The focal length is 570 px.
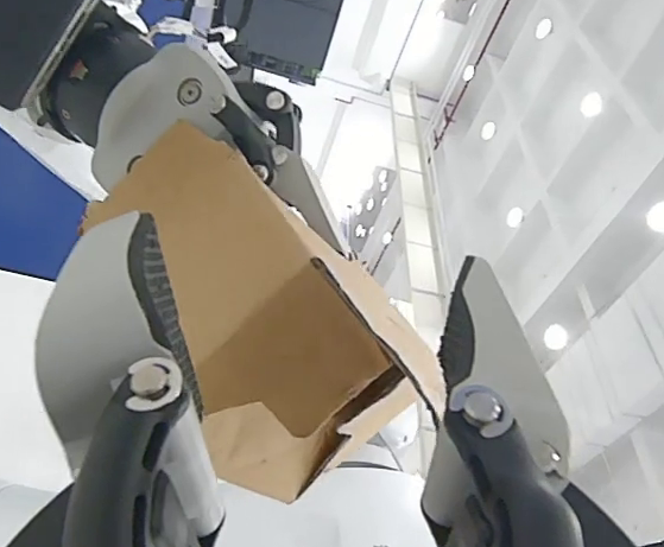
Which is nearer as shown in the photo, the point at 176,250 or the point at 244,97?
the point at 176,250

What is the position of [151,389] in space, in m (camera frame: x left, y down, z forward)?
(0.028, 0.018, 0.086)

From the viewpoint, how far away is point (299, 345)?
6.35 inches

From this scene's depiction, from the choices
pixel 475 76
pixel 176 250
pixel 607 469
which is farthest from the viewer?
pixel 475 76

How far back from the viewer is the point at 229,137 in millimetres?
231

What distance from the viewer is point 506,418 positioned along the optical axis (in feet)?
0.297

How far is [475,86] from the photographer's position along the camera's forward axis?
8.202 meters

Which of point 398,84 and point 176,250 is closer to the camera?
point 176,250

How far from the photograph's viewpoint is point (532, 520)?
7.5 centimetres

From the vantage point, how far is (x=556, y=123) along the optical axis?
6.535m

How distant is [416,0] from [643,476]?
6.210 metres

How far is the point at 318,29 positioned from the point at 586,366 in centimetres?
414.9

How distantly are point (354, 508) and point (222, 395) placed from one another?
333 mm

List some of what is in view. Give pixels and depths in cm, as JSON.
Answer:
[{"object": "carton", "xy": [270, 334], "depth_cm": 16.2}]

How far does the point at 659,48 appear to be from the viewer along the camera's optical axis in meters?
5.268

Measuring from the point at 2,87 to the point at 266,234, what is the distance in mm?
84

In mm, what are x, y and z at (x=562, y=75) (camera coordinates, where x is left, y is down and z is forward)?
(-2673, -2299, 6578)

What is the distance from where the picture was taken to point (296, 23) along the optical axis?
5421 mm
